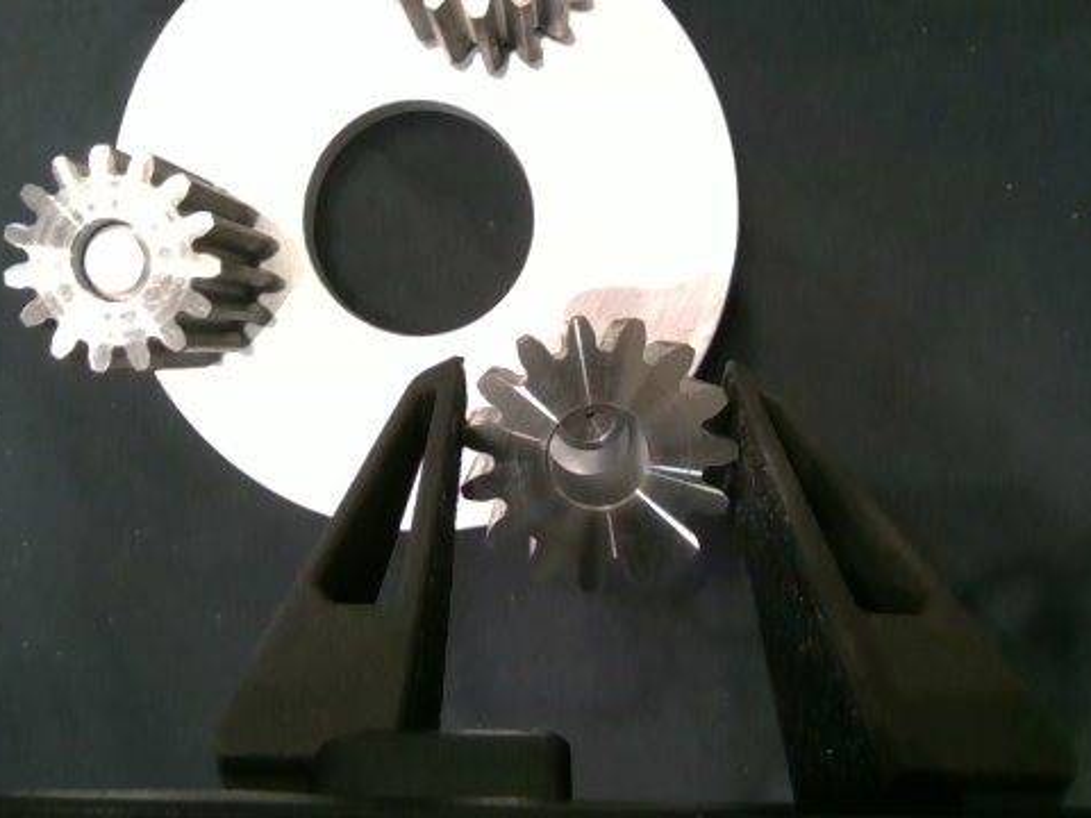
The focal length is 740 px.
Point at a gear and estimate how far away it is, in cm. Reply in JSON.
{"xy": [144, 248], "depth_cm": 13.7}
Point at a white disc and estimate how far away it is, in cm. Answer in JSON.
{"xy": [269, 71], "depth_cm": 15.9}
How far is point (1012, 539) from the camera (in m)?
0.171
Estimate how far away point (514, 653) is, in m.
0.177
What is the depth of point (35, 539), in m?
0.177
